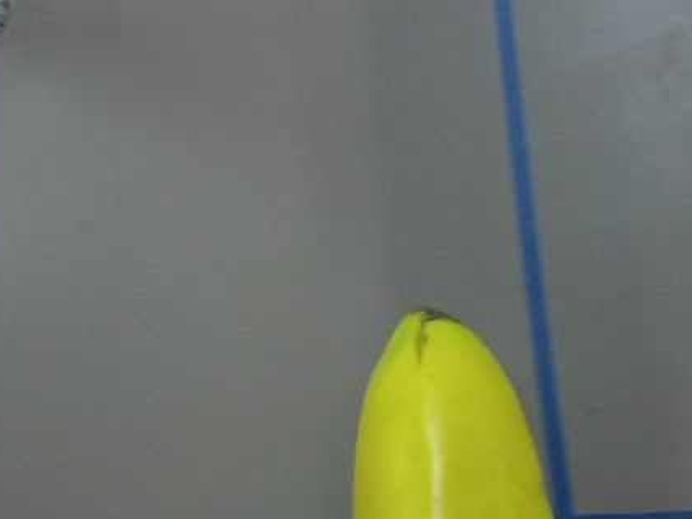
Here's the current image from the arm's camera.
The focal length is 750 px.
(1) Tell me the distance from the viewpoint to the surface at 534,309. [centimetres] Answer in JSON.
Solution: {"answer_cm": 40.7}
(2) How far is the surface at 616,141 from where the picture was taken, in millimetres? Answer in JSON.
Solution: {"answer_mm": 410}
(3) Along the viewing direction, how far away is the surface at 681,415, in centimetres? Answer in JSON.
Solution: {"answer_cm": 37.0}
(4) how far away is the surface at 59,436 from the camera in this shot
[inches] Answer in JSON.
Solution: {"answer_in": 19.7}
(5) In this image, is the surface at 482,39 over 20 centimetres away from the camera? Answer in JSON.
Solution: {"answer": true}
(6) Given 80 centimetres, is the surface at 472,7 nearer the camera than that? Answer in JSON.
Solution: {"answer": true}
